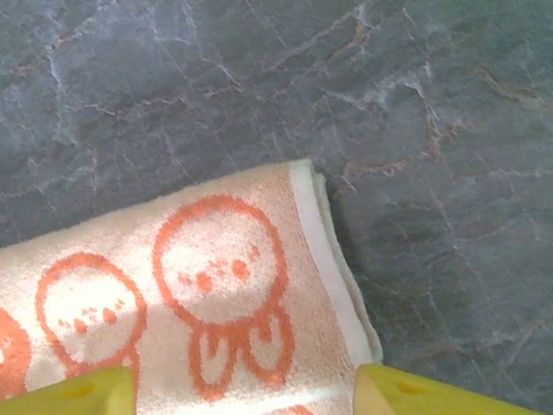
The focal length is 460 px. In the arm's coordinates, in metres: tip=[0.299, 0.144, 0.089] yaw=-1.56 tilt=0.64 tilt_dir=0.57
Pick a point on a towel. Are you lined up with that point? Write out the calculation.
Towel: pixel (215, 288)
Going straight down, the gripper lands at: (310, 335)
Error right in the picture ≈ -0.033 m
Error up in the picture ≈ 0.014 m
Picture right, in the arm's axes = (cos(yaw), sin(yaw)) = (cos(-1.56), sin(-1.56)) = (0.011, -1.000)
Picture up, in the arm's axes = (-sin(yaw), cos(yaw)) = (1.000, 0.011)
Move = error right × picture right + error up × picture up = -0.033 × (0.011, -1.000) + 0.014 × (1.000, 0.011) = (0.014, 0.033) m
Goal = tip + move = (0.299, 0.144) + (0.014, 0.033) = (0.313, 0.177) m
Distance to move = √(0.014² + 0.033²) = 0.036 m
Lined up (within 0.02 m)? 0.036 ≥ 0.02, so no
